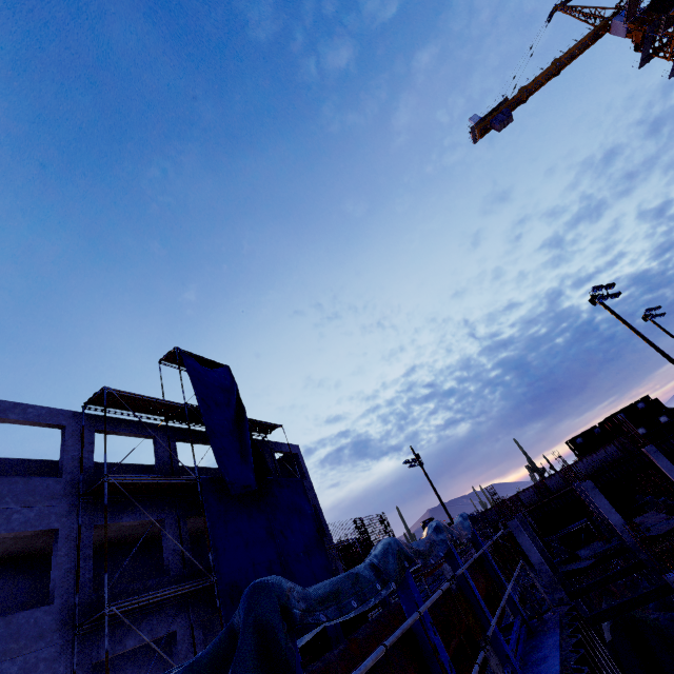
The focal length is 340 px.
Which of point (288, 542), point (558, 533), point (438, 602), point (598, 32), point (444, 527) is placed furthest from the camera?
point (598, 32)

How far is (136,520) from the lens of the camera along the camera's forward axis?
13.7 meters

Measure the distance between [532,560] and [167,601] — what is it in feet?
65.0

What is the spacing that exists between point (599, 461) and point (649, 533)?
27.3m

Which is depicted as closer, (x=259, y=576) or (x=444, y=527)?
(x=444, y=527)

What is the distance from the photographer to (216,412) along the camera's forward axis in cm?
1852

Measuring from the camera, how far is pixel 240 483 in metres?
16.3

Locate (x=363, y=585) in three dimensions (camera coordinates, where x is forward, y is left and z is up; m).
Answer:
(2.61, -0.21, -1.92)

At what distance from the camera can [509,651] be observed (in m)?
4.04

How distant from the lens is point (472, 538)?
606 centimetres

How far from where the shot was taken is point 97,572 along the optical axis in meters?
15.0

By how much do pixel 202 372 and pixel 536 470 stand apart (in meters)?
58.8

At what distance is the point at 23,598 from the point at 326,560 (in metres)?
13.1

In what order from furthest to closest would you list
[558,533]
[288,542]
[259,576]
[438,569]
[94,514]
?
[558,533] > [438,569] > [288,542] > [259,576] > [94,514]

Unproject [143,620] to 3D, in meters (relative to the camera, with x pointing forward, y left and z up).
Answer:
(11.84, 6.79, -9.97)

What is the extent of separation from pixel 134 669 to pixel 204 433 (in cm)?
1000

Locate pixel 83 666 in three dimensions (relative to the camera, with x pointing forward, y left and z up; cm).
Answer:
(999, 751, -976)

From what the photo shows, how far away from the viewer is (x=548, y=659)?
4230mm

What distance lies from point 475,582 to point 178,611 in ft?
43.5

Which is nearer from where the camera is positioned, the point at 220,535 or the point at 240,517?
the point at 220,535

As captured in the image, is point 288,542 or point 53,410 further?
point 288,542

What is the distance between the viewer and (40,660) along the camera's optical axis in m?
9.38

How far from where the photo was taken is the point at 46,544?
43.2 feet
